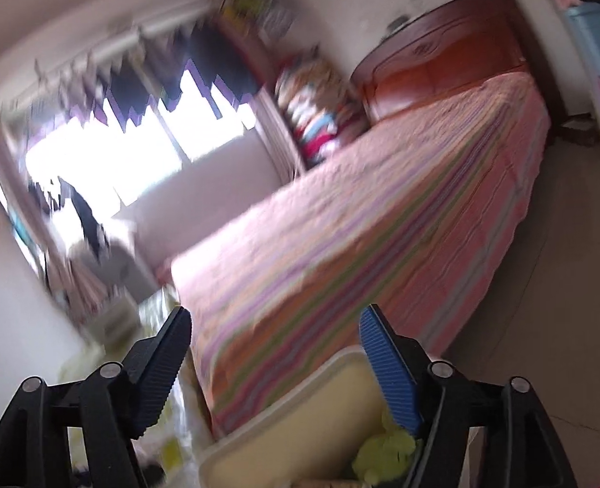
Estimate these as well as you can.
Operator: between point (47, 315) and point (452, 38) which is further from camera
Robot: point (452, 38)
Operator: What is the Euclidean distance between point (224, 205) and point (47, 315), in inches?
Robot: 78.9 inches
Operator: Point (224, 205) is how far from the camera, in inches?
Robot: 113.6 inches
Operator: Judging by depth only, is point (88, 327) nearer to the viewer than point (322, 407)? Write 1 for yes and 0 for no.
Robot: 0
Operator: Could you tell me how far apart point (299, 222) and point (246, 86) really are, in inches?
Robot: 81.8 inches
